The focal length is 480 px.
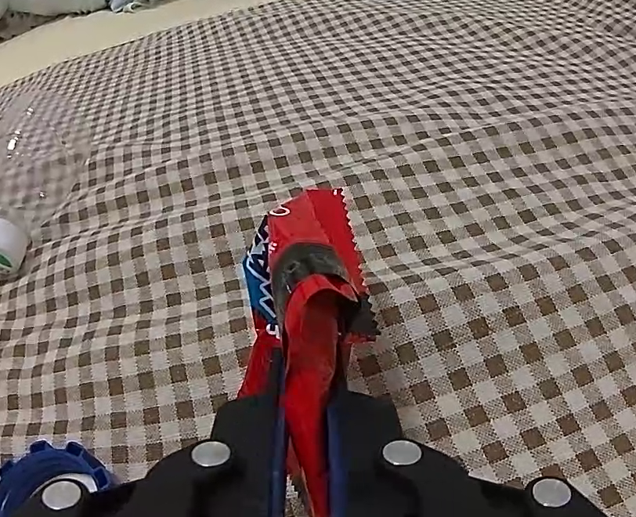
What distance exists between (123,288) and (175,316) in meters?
0.033

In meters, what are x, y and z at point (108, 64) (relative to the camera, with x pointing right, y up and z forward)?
(-0.222, 0.204, 0.448)

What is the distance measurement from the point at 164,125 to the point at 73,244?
0.119 m

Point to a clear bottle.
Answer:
(29, 173)

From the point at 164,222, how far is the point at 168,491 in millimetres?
174

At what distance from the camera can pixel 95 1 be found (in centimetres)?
73.4

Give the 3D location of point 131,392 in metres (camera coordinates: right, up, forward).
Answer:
(-0.065, -0.047, 0.156)

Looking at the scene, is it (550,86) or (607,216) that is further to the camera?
(550,86)

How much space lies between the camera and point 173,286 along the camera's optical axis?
0.190 metres

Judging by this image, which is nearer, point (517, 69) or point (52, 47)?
point (517, 69)

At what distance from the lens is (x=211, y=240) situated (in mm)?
207

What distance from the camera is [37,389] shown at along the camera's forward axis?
0.527 feet

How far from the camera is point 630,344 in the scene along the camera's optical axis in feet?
0.445

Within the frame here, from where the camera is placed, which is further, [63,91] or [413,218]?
[63,91]

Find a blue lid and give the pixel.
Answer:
(37, 482)

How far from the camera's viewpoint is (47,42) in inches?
26.87

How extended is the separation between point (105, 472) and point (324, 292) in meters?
0.091

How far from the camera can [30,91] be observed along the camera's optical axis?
0.444 m

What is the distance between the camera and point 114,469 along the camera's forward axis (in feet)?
0.443

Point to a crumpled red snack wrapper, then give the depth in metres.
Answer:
(311, 283), 0.091 metres
